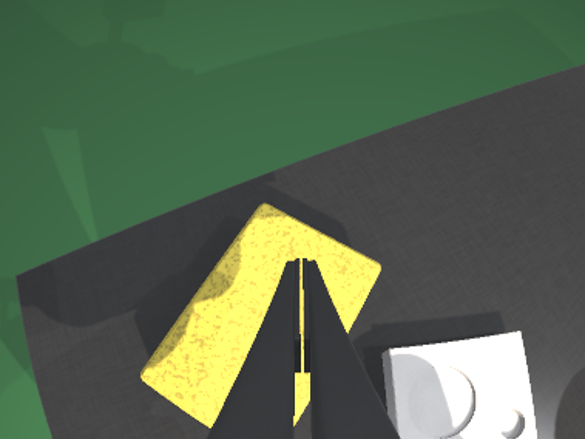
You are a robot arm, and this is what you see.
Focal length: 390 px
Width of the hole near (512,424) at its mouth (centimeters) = 1.7
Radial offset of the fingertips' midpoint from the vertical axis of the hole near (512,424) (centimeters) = 12.8
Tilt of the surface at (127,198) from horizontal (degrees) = 0
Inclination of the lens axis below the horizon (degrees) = 62
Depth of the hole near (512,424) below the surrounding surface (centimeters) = 0.5
